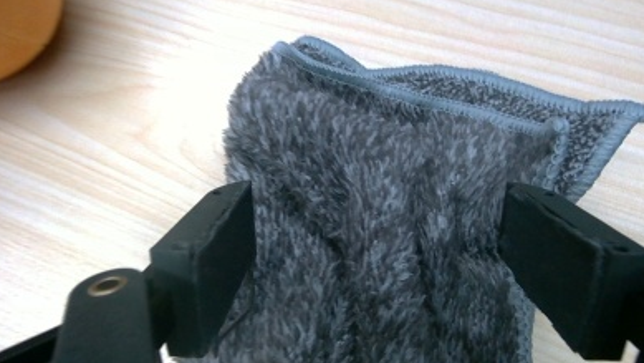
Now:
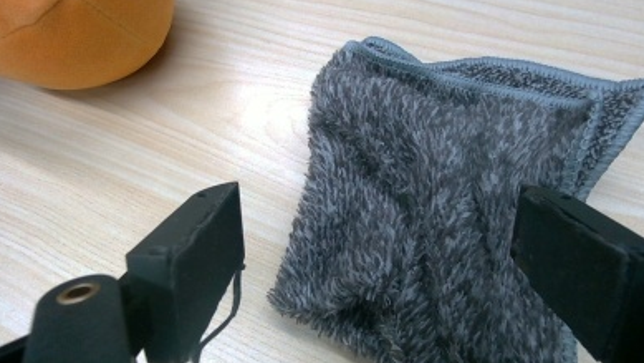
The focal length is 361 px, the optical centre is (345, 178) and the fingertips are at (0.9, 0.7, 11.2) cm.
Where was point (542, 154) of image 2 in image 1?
[498, 191]
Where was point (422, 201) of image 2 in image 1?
[353, 253]
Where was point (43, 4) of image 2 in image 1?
out of view
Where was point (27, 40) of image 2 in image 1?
out of view
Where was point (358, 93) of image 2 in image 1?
[280, 113]
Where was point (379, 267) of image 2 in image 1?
[299, 341]
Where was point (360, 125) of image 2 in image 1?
[281, 154]
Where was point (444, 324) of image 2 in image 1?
out of view
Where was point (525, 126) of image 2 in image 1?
[480, 154]
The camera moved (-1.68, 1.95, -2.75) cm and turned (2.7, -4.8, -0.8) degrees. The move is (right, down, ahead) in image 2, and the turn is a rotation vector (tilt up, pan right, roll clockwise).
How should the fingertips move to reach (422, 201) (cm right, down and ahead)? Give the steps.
In image 1: (353, 253)
Lens distortion: small
Without the rotation = (353, 253) rotated by (-2.7, 4.8, 0.8) degrees = (382, 272)
Disparity in y = 272 - 201 = 71 px
Pixels from centre = 272 - 178 = 94 px
Depth = (focal length · move down - pixels from centre · move ahead) / disparity = (361 · 1.95 - 94 · (-2.75)) / 71 = (703.95 - (-258.5)) / 71 = 962.45 / 71 = 13.6 cm
Right of the camera = (x - centre x) · depth / focal length = (422 - 345) · 13.6 / 361 = 2.9 cm
Down from the camera = (y - centre y) · depth / focal length = (201 - 178) · 13.6 / 361 = 0.9 cm
Offset = (right, down, depth) - fingertips = (2.9, 0.9, 13.6) - (0.9, 0.7, 11.2) = (2.0, 0.2, 2.4) cm
Between the fingers? no
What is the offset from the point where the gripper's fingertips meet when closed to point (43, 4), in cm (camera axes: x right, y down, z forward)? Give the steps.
In image 1: out of view, so can't triangulate
Depth ≈ 14.6 cm
Right of the camera = (x - centre x) · depth / focal length = (43 - 345) · 14.6 / 361 = -12.2 cm
Down from the camera = (y - centre y) · depth / focal length = (4 - 178) · 14.6 / 361 = -7.0 cm
Offset = (right, down, depth) - fingertips = (-12.2, -7.0, 14.6) - (0.9, 0.7, 11.2) = (-13.1, -7.7, 3.4) cm
Between the fingers? no
